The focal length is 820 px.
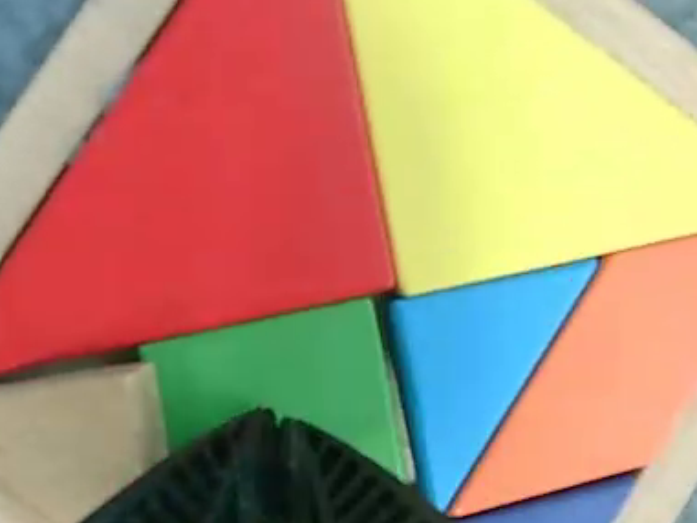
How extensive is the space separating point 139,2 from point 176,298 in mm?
42

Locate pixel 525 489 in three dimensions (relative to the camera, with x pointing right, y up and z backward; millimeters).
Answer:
(28, -35, -128)

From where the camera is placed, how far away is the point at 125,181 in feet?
0.38

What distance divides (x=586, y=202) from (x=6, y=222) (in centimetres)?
8.6

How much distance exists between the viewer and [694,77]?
5.29 inches

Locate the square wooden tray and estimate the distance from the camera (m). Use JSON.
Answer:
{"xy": [0, 192], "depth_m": 0.115}

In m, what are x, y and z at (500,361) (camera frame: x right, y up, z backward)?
(0.023, -0.015, -0.127)

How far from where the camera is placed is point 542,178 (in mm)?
128

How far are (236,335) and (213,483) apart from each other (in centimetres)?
2.3

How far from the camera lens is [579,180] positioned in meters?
0.13

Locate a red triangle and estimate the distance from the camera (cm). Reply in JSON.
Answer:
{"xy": [220, 192], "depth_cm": 11.9}

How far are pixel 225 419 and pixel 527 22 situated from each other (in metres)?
0.08

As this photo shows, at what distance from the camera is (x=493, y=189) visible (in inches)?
4.96

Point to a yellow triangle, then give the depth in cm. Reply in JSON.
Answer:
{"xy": [511, 117], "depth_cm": 12.7}

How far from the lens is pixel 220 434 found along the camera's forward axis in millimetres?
112

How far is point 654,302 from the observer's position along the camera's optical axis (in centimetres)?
13.2

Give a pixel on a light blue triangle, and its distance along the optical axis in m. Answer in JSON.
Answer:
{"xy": [483, 364], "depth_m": 0.126}

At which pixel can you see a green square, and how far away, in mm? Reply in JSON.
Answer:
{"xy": [275, 364], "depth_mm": 122}

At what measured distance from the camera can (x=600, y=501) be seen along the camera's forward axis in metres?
0.13

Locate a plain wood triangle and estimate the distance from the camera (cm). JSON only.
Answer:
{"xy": [55, 428], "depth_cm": 12.0}
